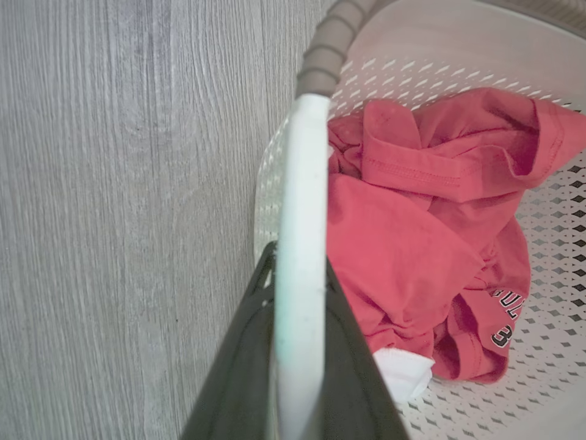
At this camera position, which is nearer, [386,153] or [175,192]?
[386,153]

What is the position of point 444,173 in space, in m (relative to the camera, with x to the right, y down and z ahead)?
(0.096, -0.029, 0.185)

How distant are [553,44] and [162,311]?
284 millimetres

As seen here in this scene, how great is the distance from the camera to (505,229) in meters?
0.24

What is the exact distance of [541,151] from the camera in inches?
6.77

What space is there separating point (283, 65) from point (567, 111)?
0.20 m

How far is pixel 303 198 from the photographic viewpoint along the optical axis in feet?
0.23

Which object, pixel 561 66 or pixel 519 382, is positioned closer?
pixel 561 66

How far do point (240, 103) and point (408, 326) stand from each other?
0.20 m

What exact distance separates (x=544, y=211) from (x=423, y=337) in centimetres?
16.3

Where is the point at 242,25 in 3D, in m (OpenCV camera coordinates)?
(-0.038, -0.148, 0.221)

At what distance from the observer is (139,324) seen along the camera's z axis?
0.21m

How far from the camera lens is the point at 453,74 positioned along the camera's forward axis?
168 millimetres

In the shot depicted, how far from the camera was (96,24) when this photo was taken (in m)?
0.19

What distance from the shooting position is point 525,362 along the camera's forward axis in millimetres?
221

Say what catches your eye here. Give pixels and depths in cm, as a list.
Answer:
- white side handle [298,202]: 6.9 cm

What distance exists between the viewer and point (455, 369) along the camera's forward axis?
0.21 meters

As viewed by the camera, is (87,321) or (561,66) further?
(87,321)
